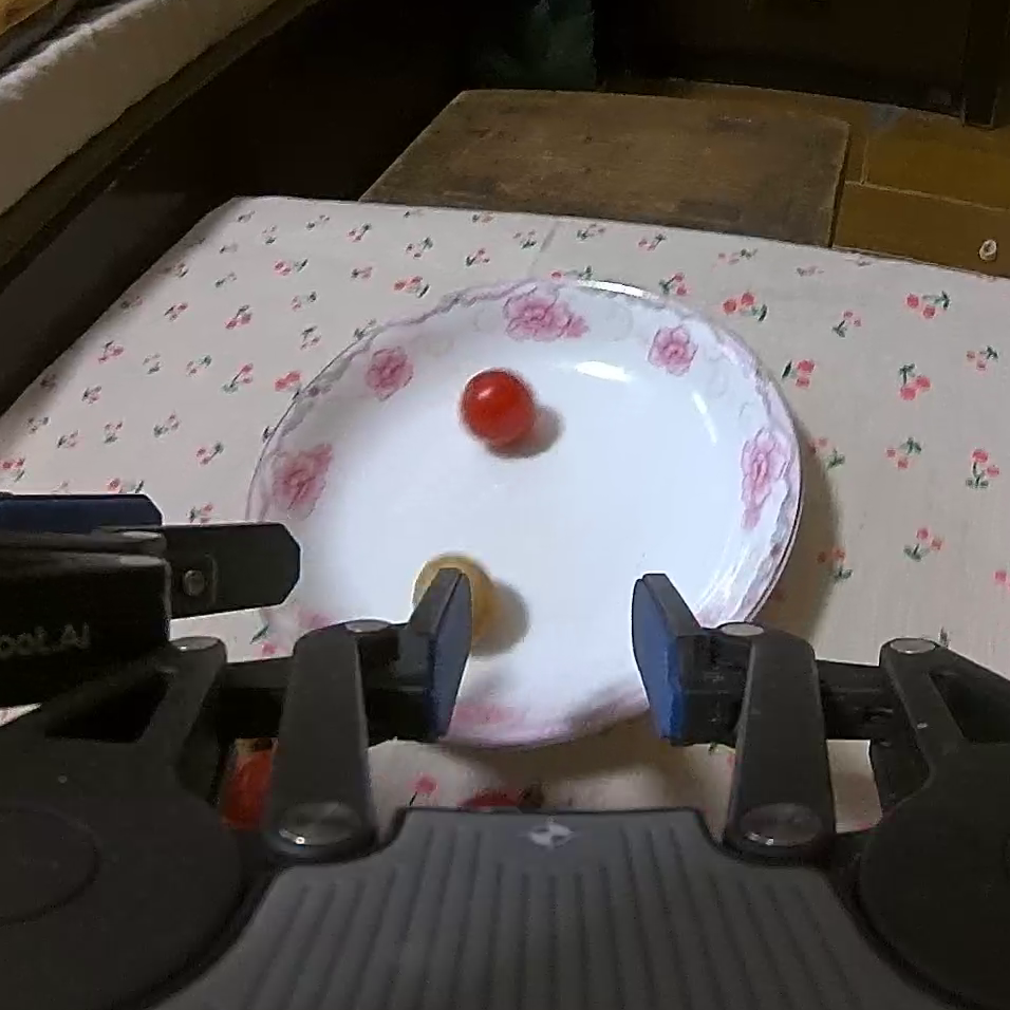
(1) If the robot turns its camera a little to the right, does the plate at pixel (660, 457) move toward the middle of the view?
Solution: yes
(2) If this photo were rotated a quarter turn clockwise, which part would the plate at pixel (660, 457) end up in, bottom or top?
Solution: bottom
